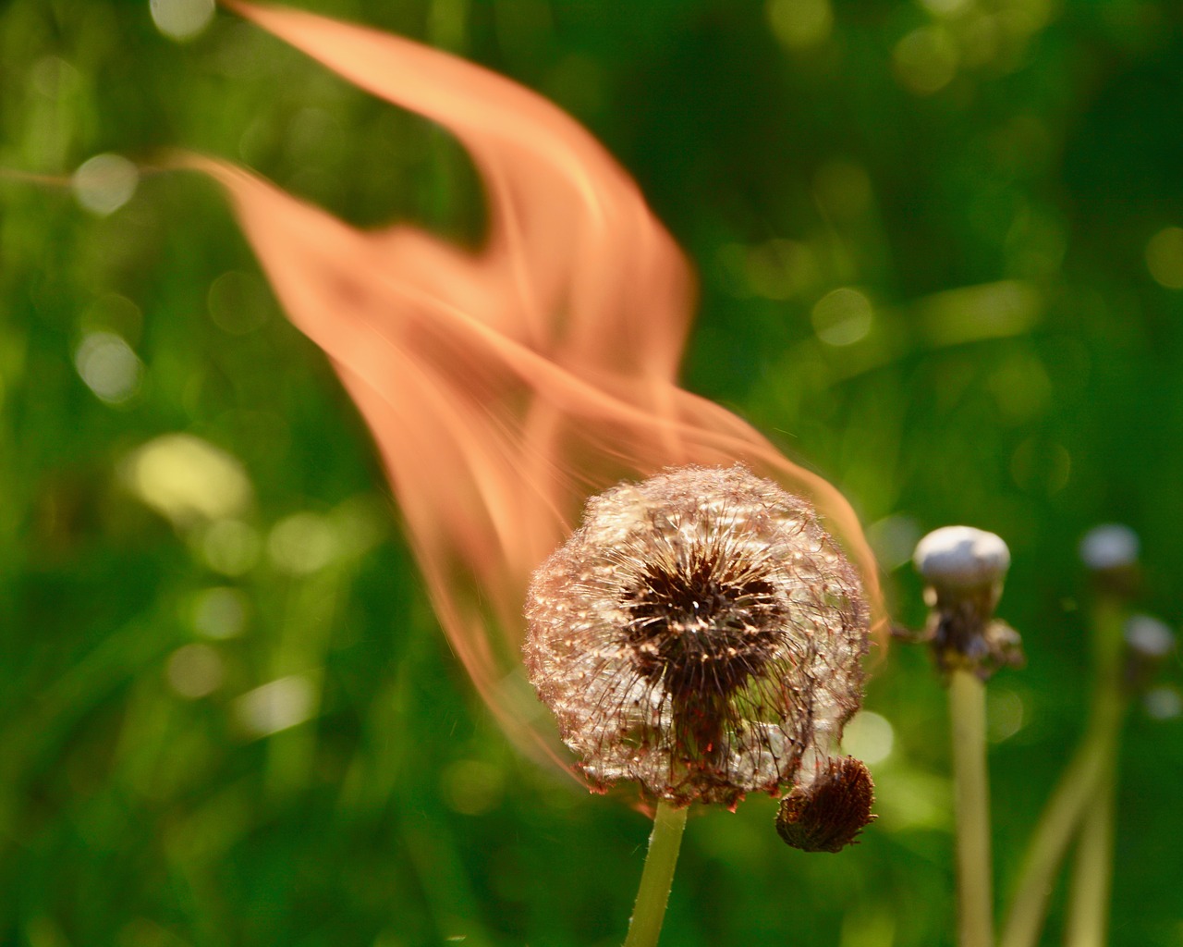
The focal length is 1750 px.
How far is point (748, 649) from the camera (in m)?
0.231
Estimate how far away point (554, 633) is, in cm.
23.8
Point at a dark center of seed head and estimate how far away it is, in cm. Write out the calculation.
Location: (701, 630)
Edge pixels: (628, 630), (777, 631)
Apparent size = sqrt((777 - 628)^2 + (631 - 630)^2) = 149 px
Physical size ≈ 2.0 cm
Distance from the camera = focal length * physical size / apparent size = 1750 * 2.0 / 149 = 23.5 cm
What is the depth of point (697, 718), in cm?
22.7
